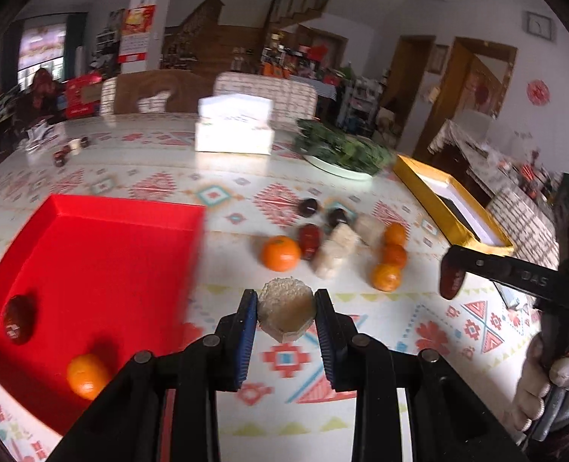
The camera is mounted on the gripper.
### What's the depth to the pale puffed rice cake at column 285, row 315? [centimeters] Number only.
11.0

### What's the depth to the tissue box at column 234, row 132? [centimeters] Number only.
38.4

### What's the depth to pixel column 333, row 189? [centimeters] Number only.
38.4

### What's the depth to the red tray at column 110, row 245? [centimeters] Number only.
19.8

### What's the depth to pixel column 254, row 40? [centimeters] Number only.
289.0

